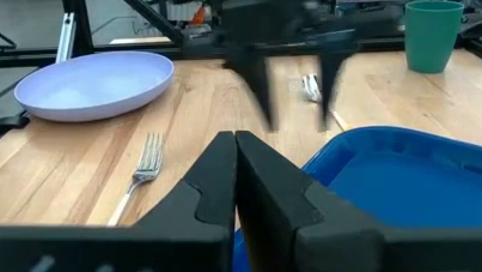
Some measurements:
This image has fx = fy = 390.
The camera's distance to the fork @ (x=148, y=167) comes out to 15.6 in.
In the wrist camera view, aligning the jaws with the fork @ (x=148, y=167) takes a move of 2.3 in left and 6.6 in down.
